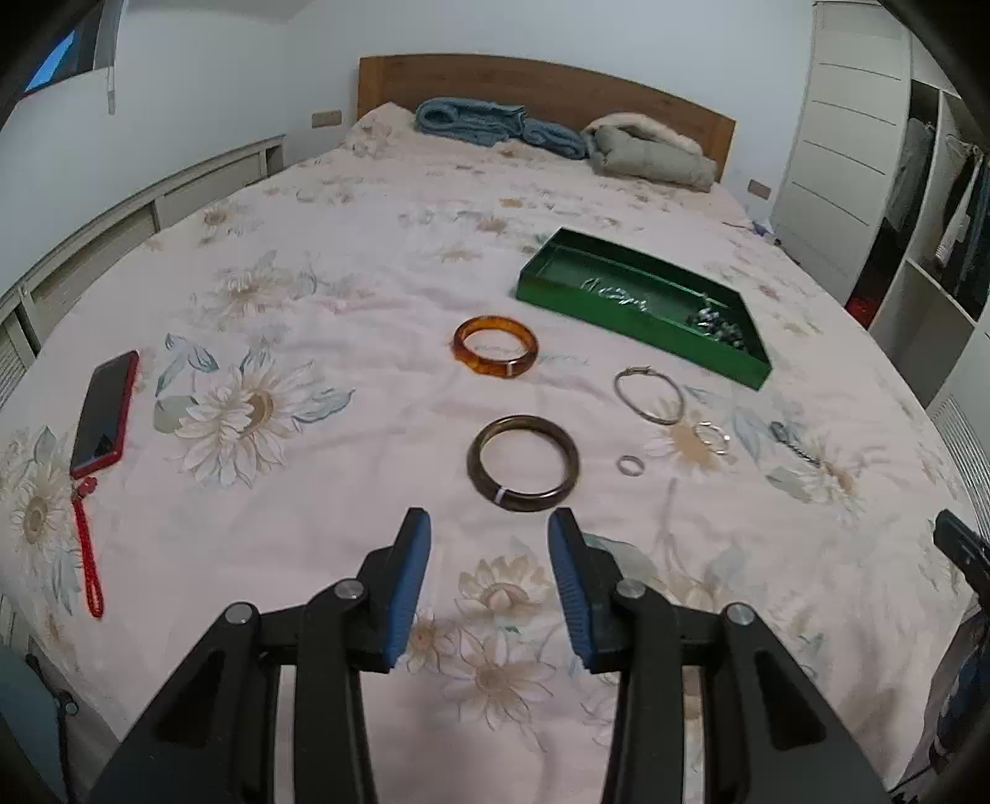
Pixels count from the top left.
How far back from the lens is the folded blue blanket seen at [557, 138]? 119 centimetres.
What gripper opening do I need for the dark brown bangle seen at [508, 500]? 8 centimetres.
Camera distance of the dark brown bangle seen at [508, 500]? 23 centimetres.
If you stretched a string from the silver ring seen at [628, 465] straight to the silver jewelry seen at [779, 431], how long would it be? 21 centimetres.
